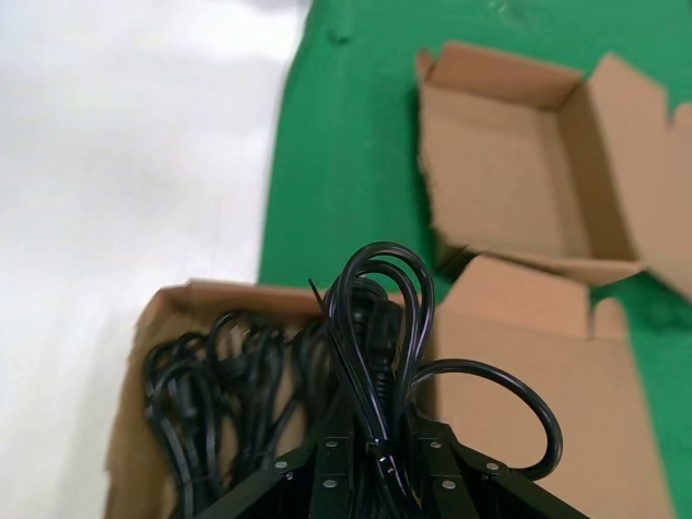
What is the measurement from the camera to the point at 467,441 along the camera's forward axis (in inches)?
11.85

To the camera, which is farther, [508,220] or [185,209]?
[508,220]

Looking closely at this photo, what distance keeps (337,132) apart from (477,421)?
1.004 feet

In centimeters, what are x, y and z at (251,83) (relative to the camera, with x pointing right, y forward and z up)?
(-10.0, 45.5, 18.7)

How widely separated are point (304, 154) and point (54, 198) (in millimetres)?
223

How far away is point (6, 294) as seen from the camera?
322 mm

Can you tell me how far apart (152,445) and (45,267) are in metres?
0.17

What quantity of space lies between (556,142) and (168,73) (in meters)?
0.45

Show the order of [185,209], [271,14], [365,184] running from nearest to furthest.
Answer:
[185,209] < [365,184] < [271,14]

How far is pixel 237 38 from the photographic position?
1.565ft

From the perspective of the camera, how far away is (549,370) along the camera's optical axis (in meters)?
0.36

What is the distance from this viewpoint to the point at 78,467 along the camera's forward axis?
287mm

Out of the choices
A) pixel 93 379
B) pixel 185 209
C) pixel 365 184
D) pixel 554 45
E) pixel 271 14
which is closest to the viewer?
pixel 93 379

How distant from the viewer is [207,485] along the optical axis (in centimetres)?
26.9

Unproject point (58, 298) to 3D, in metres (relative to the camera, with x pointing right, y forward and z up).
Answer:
(-0.222, 0.328, -0.030)

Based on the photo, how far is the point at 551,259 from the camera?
37.8 centimetres

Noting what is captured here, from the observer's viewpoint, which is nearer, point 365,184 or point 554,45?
point 365,184

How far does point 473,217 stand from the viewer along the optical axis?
17.39 inches

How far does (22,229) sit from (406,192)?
33.9cm

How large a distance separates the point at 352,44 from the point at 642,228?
0.38 meters

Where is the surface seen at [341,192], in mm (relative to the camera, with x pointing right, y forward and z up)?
(-4, 421, 65)

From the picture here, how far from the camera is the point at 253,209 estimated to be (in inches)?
15.51

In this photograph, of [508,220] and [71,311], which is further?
[508,220]
